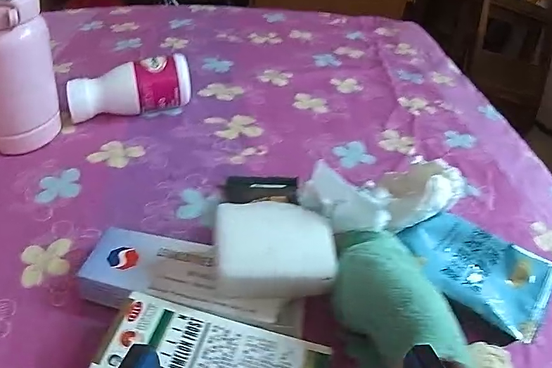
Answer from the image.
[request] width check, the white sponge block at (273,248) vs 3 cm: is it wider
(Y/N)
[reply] Y
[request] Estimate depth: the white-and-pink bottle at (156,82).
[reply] 34.2 cm
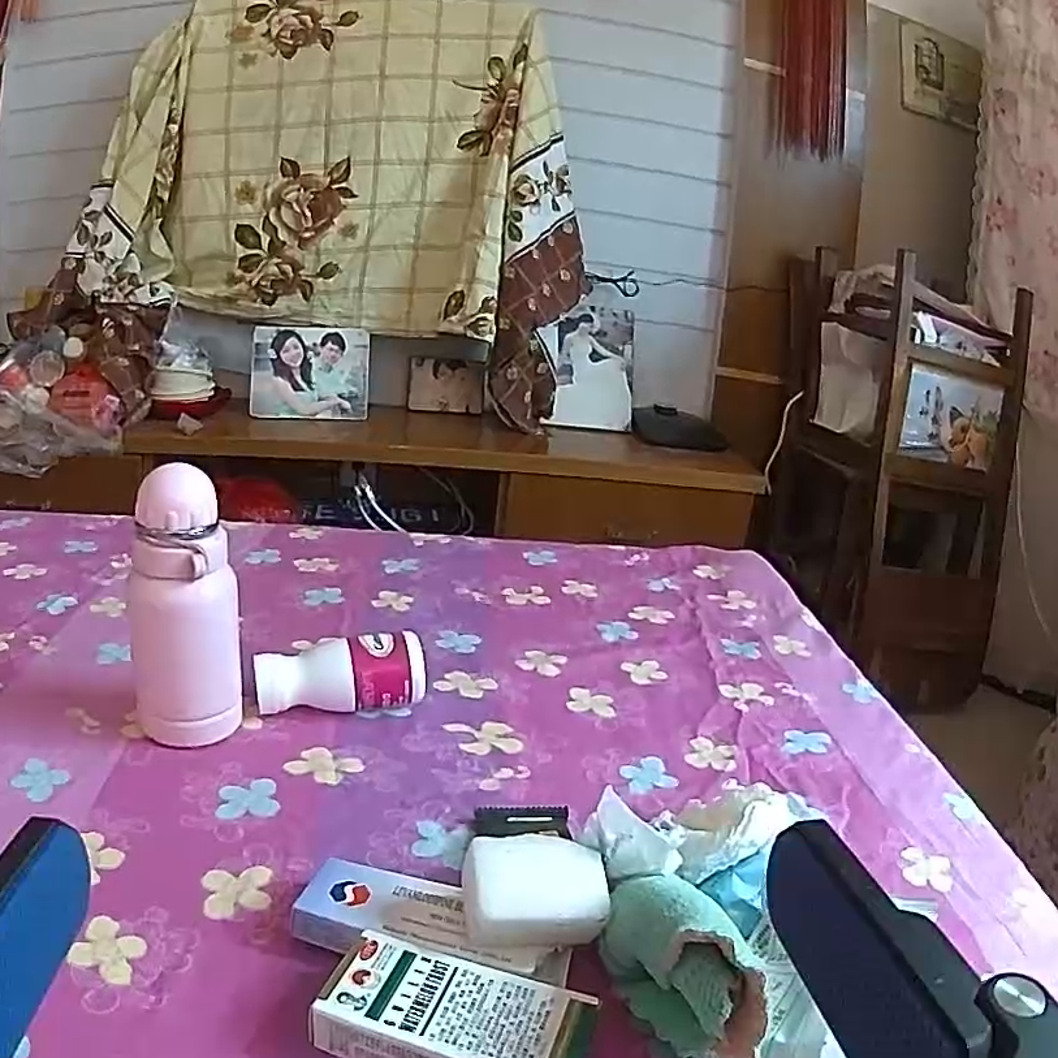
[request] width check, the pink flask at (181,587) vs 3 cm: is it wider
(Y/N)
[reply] Y
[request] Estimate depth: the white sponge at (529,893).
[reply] 30.9 cm
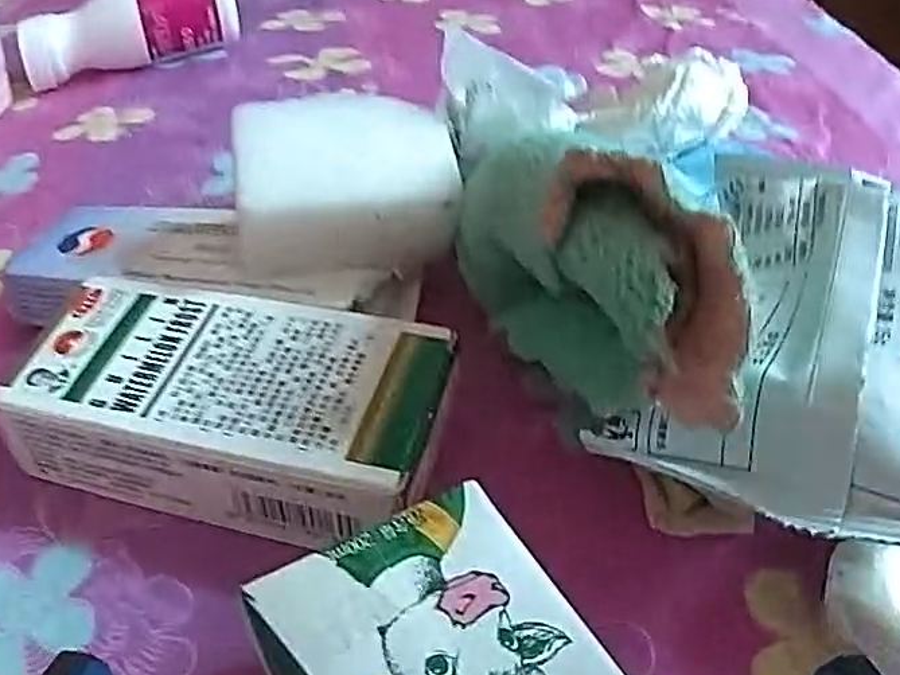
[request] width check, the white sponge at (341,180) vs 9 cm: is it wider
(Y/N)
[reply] N
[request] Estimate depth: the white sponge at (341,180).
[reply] 19.6 cm
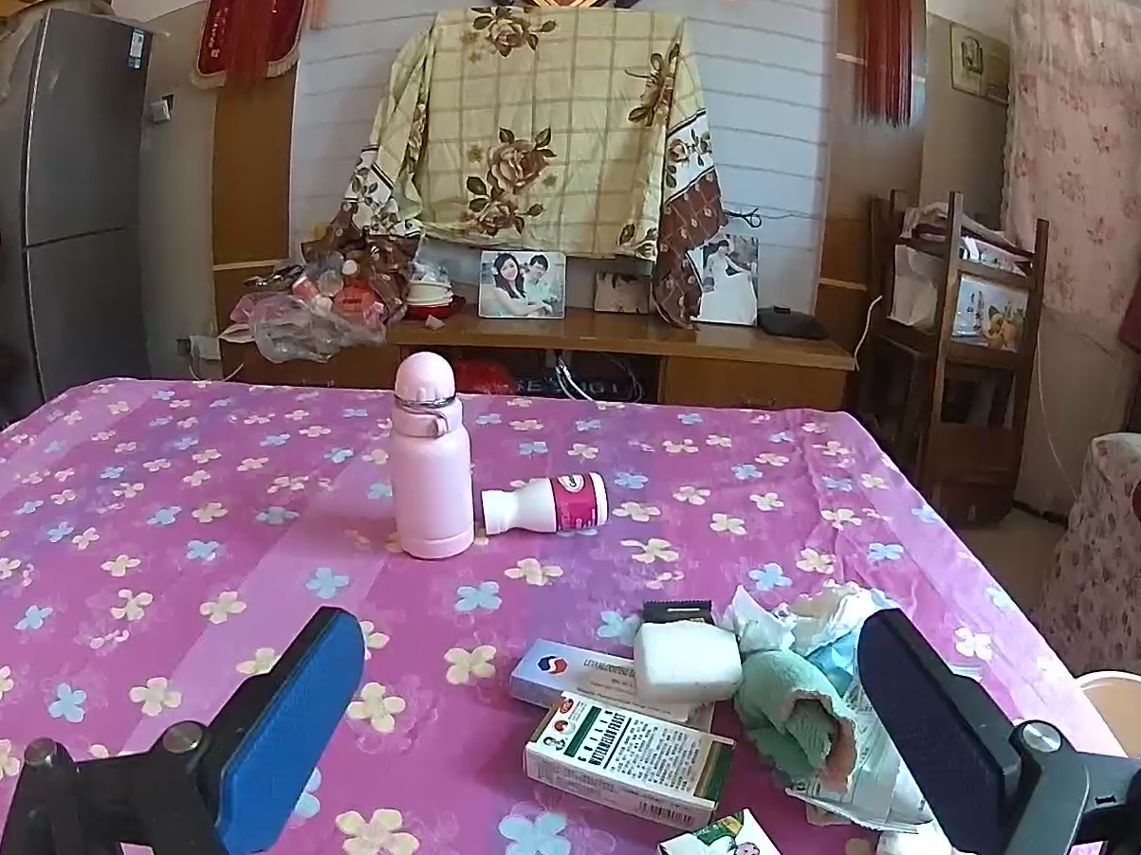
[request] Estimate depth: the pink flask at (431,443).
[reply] 43.6 cm
